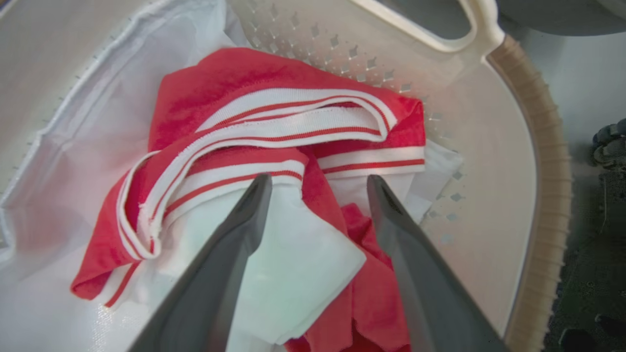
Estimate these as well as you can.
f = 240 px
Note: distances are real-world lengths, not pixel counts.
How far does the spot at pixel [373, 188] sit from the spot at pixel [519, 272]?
Just about 2.7 in.

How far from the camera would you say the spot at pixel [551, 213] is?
Around 3.5 in.

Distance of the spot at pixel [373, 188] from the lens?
Its depth is about 4.1 in.

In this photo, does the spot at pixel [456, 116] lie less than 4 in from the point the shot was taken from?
no

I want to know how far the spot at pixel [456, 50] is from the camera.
I'd estimate 4.2 in.

